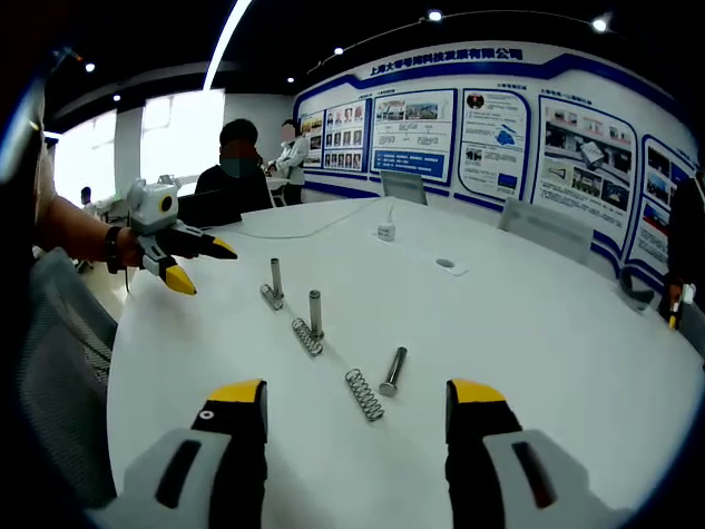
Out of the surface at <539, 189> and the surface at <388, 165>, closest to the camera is the surface at <539, 189>.
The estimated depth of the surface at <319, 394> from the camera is 0.18m.
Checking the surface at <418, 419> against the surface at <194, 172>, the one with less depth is the surface at <418, 419>.
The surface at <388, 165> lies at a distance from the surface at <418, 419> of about 2.84m.
